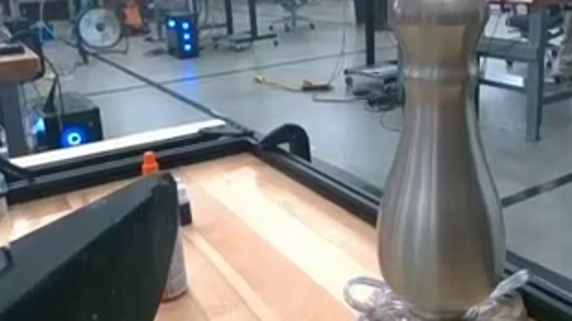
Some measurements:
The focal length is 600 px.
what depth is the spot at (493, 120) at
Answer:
Its depth is about 3724 mm.
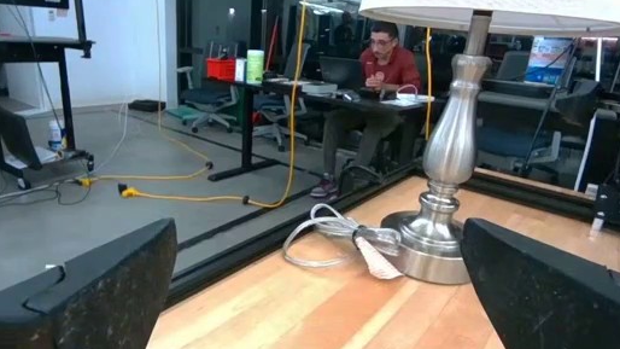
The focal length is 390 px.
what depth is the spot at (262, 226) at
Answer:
Its depth is about 2033 mm.
